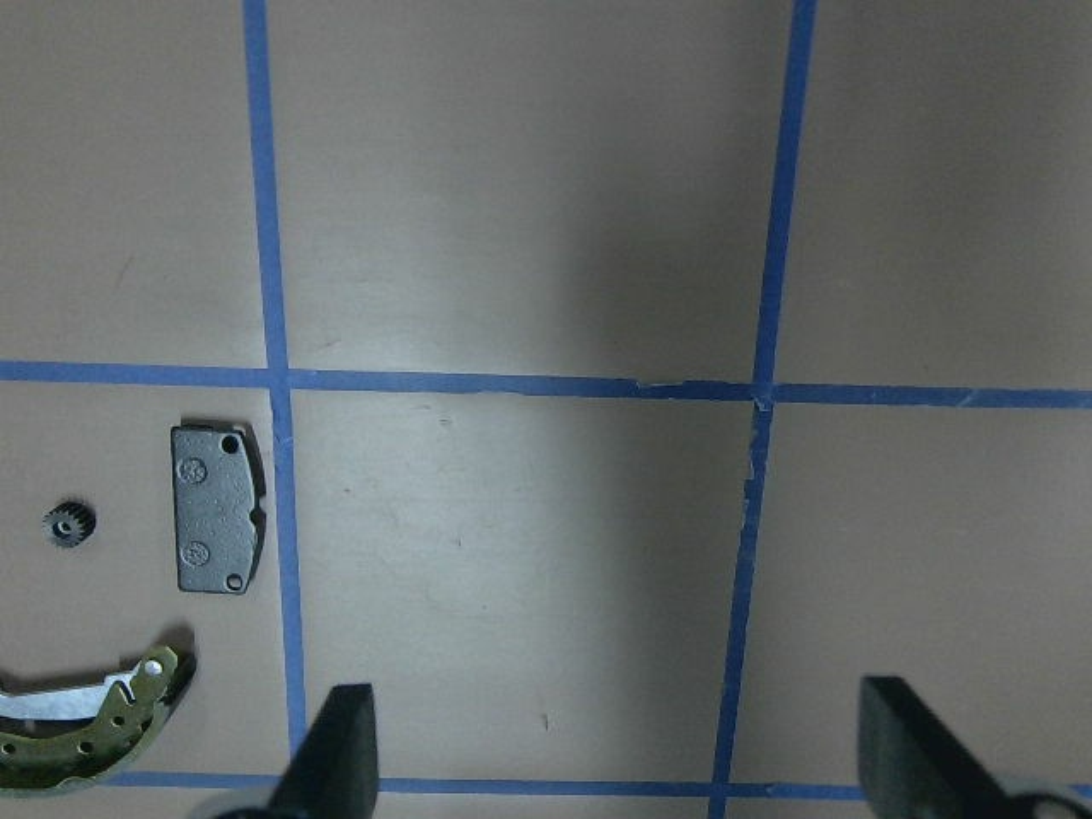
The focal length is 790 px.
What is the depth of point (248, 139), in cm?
35.9
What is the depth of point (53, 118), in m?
0.35
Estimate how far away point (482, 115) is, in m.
0.36
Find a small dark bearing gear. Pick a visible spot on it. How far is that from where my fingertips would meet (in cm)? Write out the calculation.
Where the fingertips would meet: at (611, 696), depth ≈ 16.0 cm
Small dark bearing gear: at (65, 524), depth ≈ 40.3 cm
Ahead = object depth − fingertip depth = 40.3 − 16.0 = 24.3 cm
Right of the fingertips ≈ -26.0 cm
Down from the fingertips ≈ 0.0 cm
Distance = √(ahead² + right² + down²) = √(24.3² + (-26.0)² + 0.0²) = 35.6 cm
